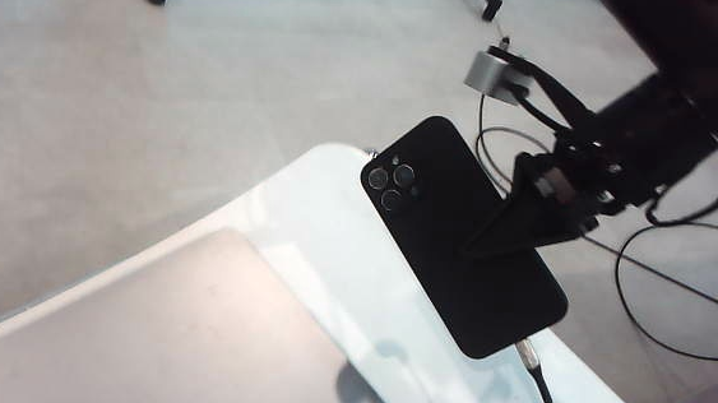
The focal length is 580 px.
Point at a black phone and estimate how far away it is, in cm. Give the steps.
Position in the image: (430, 191)
Edges: (395, 142), (524, 339)
Size in the image = √((524 − 395)² + (339 − 142)²) = 235 px
Real size ≈ 15.8 cm
Distance = focal length × real size ÷ size in the image = 580 × 15.8 ÷ 235 = 39.0 cm
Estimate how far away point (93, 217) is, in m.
1.265
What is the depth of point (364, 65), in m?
1.883
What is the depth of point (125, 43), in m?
1.636
